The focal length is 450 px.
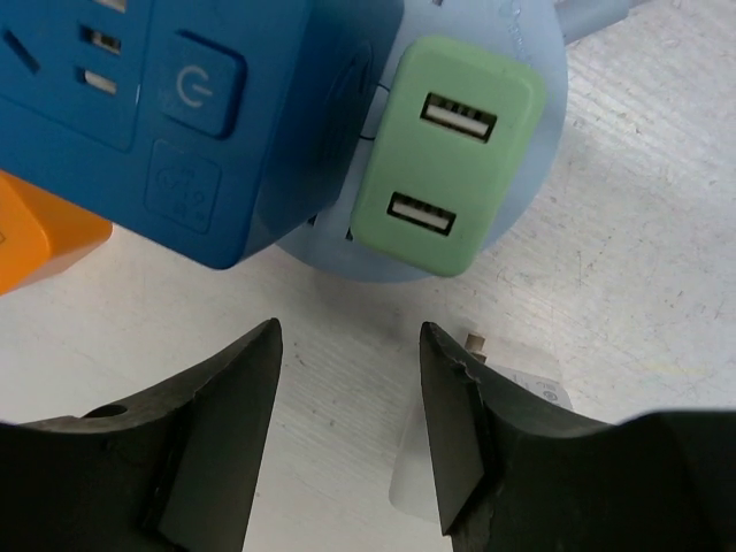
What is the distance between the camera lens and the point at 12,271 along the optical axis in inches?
6.55

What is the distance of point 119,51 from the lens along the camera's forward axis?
70 mm

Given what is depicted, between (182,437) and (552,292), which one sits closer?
(182,437)

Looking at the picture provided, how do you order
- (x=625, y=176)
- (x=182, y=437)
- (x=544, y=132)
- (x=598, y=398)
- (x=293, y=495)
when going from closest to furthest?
(x=182, y=437) → (x=544, y=132) → (x=625, y=176) → (x=598, y=398) → (x=293, y=495)

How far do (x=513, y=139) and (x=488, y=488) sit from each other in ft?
0.186

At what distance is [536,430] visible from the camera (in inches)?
2.52

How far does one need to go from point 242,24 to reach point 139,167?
29 millimetres

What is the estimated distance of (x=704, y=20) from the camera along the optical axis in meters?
0.123

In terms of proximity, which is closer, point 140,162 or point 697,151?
point 140,162

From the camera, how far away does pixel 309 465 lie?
21.3 cm

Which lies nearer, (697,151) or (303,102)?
(303,102)

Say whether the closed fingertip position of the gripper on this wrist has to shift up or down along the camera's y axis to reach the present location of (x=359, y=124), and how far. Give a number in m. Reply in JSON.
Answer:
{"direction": "up", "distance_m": 0.058}

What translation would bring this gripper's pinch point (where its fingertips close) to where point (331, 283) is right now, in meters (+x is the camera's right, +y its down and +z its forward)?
(-0.008, -0.016, 0.026)

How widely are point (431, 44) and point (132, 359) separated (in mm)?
198

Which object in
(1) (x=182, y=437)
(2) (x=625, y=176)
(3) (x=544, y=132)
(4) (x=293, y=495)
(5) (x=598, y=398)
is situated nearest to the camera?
(1) (x=182, y=437)

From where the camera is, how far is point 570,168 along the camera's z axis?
14.3 centimetres

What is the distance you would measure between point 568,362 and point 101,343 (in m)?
0.206

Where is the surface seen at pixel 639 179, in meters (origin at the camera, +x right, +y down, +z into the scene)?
(0.086, -0.032, 0.141)

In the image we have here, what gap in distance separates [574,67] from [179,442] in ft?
0.467

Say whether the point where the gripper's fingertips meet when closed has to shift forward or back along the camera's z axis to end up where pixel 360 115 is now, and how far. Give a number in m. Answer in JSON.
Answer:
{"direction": "back", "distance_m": 0.035}

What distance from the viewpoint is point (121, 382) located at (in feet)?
0.716

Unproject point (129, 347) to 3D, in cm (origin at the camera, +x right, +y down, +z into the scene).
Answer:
(-11.2, 3.0, 20.9)

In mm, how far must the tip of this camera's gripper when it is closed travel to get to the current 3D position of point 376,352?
37

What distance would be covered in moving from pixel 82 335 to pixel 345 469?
0.459 ft

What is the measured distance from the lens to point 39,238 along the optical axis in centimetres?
15.8

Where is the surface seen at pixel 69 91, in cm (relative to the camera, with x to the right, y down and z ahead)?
(-4.9, -3.2, 7.3)

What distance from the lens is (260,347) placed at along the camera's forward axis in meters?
0.123
